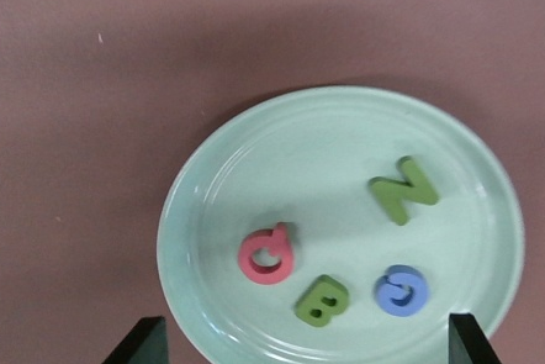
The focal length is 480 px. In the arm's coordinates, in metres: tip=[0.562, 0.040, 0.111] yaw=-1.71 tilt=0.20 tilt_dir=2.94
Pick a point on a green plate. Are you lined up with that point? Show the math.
Green plate: at (294, 162)
Going straight down, the gripper lands at: (320, 193)
Error right in the image ≈ -0.013 m
Error up in the image ≈ 0.019 m
Image right, in the arm's axes = (cos(yaw), sin(yaw)) = (cos(-1.71), sin(-1.71)) = (-0.139, -0.990)
Image up, in the arm's axes = (-sin(yaw), cos(yaw)) = (0.990, -0.139)
Move = error right × image right + error up × image up = -0.013 × (-0.139, -0.990) + 0.019 × (0.990, -0.139) = (0.021, 0.010) m
Target = tip + move = (0.562, 0.040) + (0.021, 0.010) = (0.583, 0.050) m
Length of the move = √(0.021² + 0.010²) = 0.023 m
Lined up (within 0.02 m)? 0.023 ≥ 0.02, so no
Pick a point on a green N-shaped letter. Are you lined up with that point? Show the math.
Green N-shaped letter: at (417, 189)
Going straight down, the gripper lands at: (320, 193)
Error right in the image ≈ 0.054 m
Error up in the image ≈ 0.004 m
Image right, in the arm's axes = (cos(yaw), sin(yaw)) = (cos(-1.71), sin(-1.71)) = (-0.139, -0.990)
Image up, in the arm's axes = (-sin(yaw), cos(yaw)) = (0.990, -0.139)
Move = error right × image right + error up × image up = 0.054 × (-0.139, -0.990) + 0.004 × (0.990, -0.139) = (-0.004, -0.054) m
Target = tip + move = (0.562, 0.040) + (-0.004, -0.054) = (0.558, -0.014) m
Length of the move = √((-0.004)² + (-0.054)²) = 0.054 m
Lined up (within 0.02 m)? 0.054 ≥ 0.02, so no
